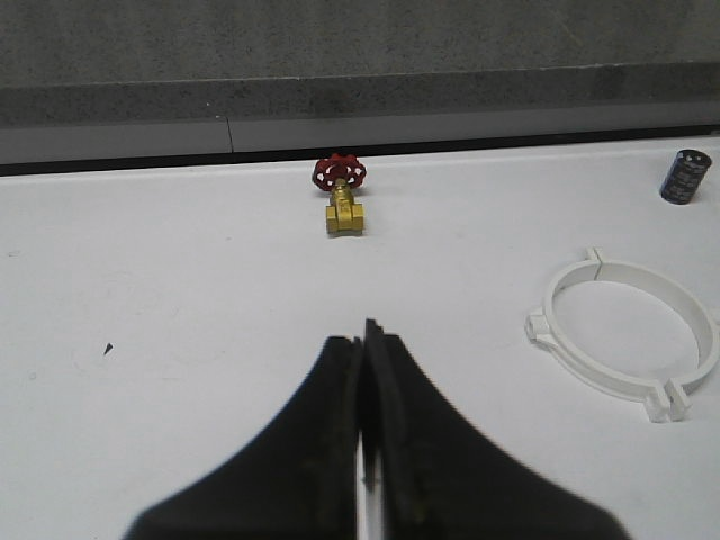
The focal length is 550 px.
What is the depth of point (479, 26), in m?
0.605
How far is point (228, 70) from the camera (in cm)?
53.2
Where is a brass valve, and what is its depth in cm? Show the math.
Pixel: (339, 174)
Edges: (337, 232), (340, 156)
Apparent span = √((340 - 337)² + (232 - 156)²) = 76 px
Physical span ≈ 7.4 cm
Depth = focal length · physical span / apparent span = 550 · 7.4 / 76 = 53.6 cm
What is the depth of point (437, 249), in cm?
49.5
